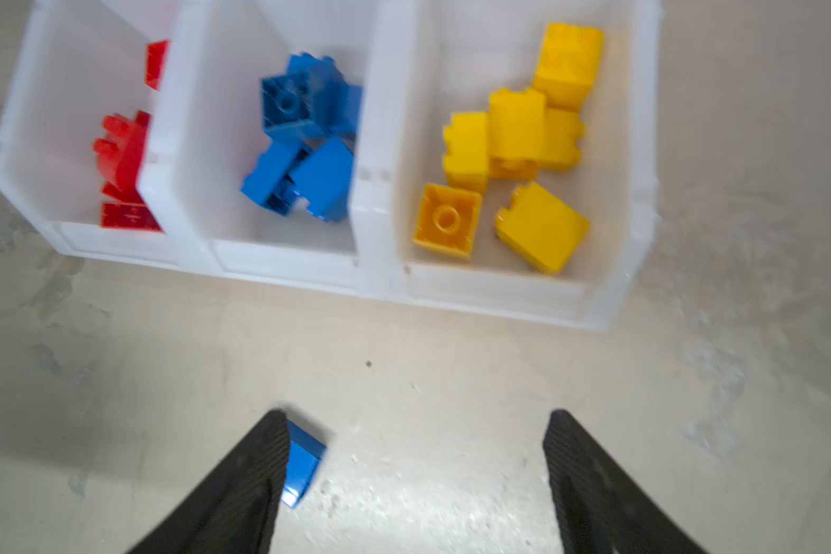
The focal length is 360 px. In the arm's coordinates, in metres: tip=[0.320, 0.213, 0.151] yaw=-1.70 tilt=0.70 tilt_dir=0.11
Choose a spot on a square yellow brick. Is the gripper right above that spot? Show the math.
Square yellow brick: pixel (541, 228)
Spot straight below the gripper: (456, 363)
Offset right in the picture: about 0.051 m
Offset up in the picture: about 0.070 m
Picture right, in the arm's axes = (cos(yaw), sin(yaw)) = (cos(-1.70), sin(-1.70)) = (-0.129, -0.992)
Picture up, in the arm's axes = (-sin(yaw), cos(yaw)) = (0.992, -0.129)
Move = offset right * picture right + offset up * picture up = 0.051 * (-0.129, -0.992) + 0.070 * (0.992, -0.129) = (0.063, -0.060) m
Goal = tip + move = (0.320, 0.213) + (0.063, -0.060) = (0.383, 0.153) m
Distance to move = sqrt(0.063^2 + (-0.060)^2) = 0.087 m
Lined up (within 0.02 m)? 0.087 >= 0.02, so no
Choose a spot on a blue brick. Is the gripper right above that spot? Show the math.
Blue brick: pixel (322, 178)
Spot straight below the gripper: (456, 363)
Offset right in the picture: about -0.075 m
Offset up in the picture: about 0.106 m
Picture right, in the arm's axes = (cos(yaw), sin(yaw)) = (cos(-1.70), sin(-1.70)) = (-0.129, -0.992)
Picture up, in the arm's axes = (-sin(yaw), cos(yaw)) = (0.992, -0.129)
Move = offset right * picture right + offset up * picture up = -0.075 * (-0.129, -0.992) + 0.106 * (0.992, -0.129) = (0.115, 0.061) m
Goal = tip + move = (0.320, 0.213) + (0.115, 0.061) = (0.435, 0.274) m
Distance to move = sqrt(0.115^2 + 0.061^2) = 0.130 m
Lined up (within 0.02 m)? 0.130 >= 0.02, so no
